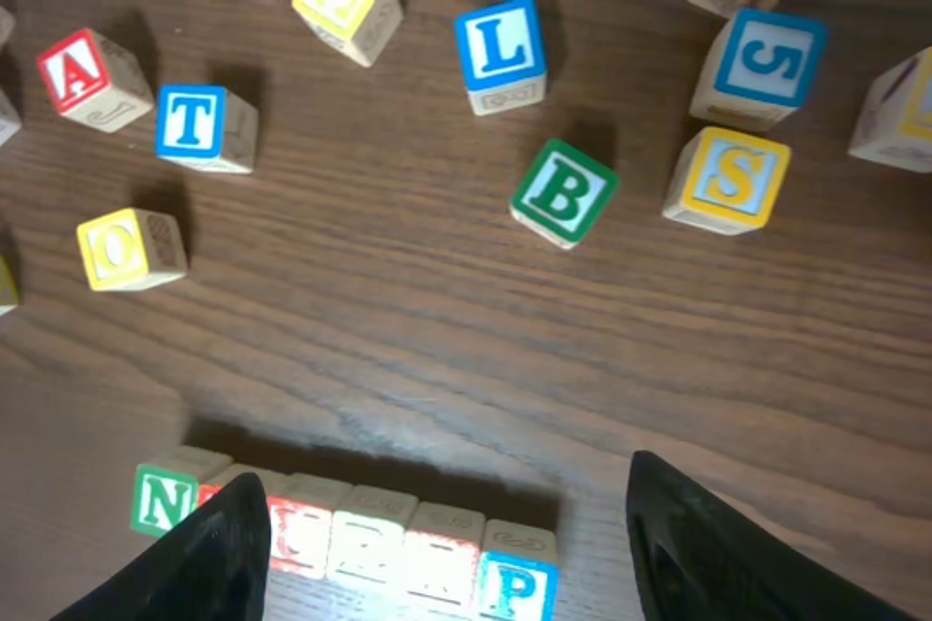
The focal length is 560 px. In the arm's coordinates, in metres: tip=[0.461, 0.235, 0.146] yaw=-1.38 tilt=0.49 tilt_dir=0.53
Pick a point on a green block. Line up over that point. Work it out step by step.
Green block: at (568, 187)
Where the gripper would land: (493, 399)
Offset right in the picture ≈ 0.030 m
Offset up in the picture ≈ 0.083 m
Picture right, in the arm's axes = (cos(yaw), sin(yaw)) = (cos(-1.38), sin(-1.38)) = (0.190, -0.982)
Picture up, in the arm's axes = (-sin(yaw), cos(yaw)) = (0.982, 0.190)
Move = offset right × picture right + offset up × picture up = 0.030 × (0.190, -0.982) + 0.083 × (0.982, 0.190) = (0.087, -0.014) m
Goal = tip + move = (0.461, 0.235) + (0.087, -0.014) = (0.548, 0.221) m
Distance to move = √(0.087² + (-0.014)²) = 0.088 m
Lined up before the move (within 0.02 m)? 0.088 ≥ 0.02, so no
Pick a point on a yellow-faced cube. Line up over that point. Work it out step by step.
Yellow-faced cube: at (132, 244)
Where the gripper would land: (493, 399)
Offset right in the picture ≈ -0.151 m
Offset up in the picture ≈ 0.066 m
Picture right, in the arm's axes = (cos(yaw), sin(yaw)) = (cos(-1.38), sin(-1.38)) = (0.190, -0.982)
Picture up, in the arm's axes = (-sin(yaw), cos(yaw)) = (0.982, 0.190)
Move = offset right × picture right + offset up × picture up = -0.151 × (0.190, -0.982) + 0.066 × (0.982, 0.190) = (0.036, 0.161) m
Goal = tip + move = (0.461, 0.235) + (0.036, 0.161) = (0.497, 0.396) m
Distance to move = √(0.036² + 0.161²) = 0.165 m
Lined up before the move (within 0.02 m)? 0.165 ≥ 0.02, so no
